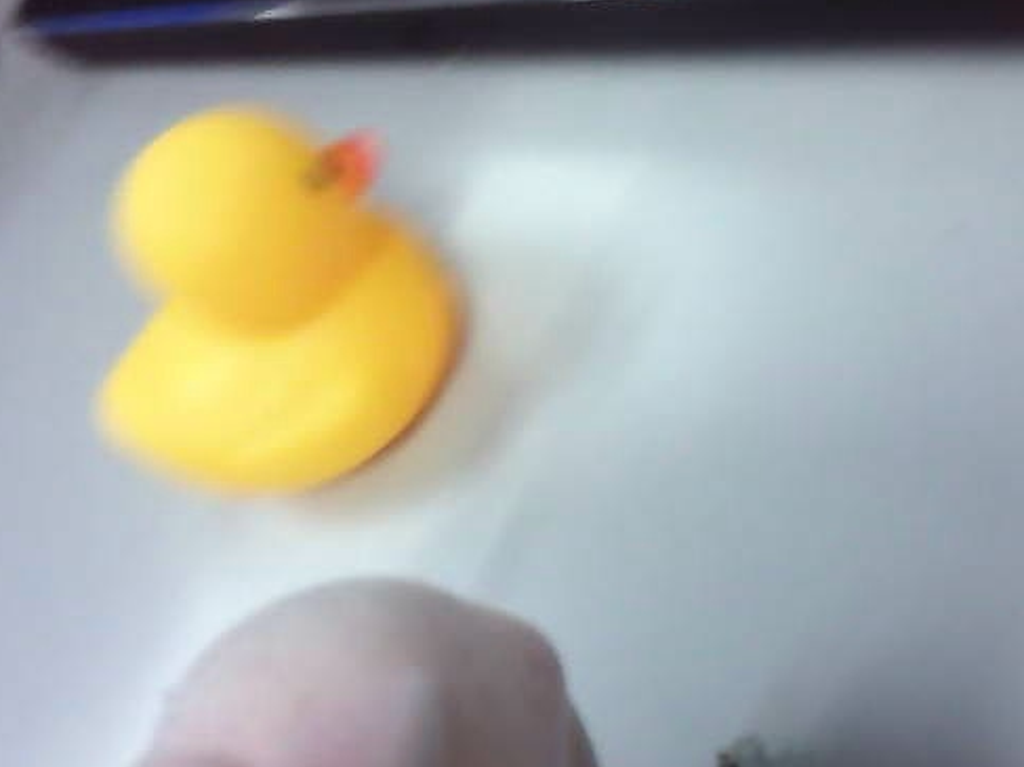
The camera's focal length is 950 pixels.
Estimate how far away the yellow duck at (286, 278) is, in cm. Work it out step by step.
Real span ≈ 4.5 cm
Edges: (268, 489), (299, 129)
Apparent span = √((299 − 268)² + (489 − 129)²) = 361 px
Distance = focal length × real span / apparent span = 950 × 4.5 / 361 = 11.8 cm
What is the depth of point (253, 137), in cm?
11.2
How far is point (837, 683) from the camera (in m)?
0.101
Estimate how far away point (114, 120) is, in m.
0.189
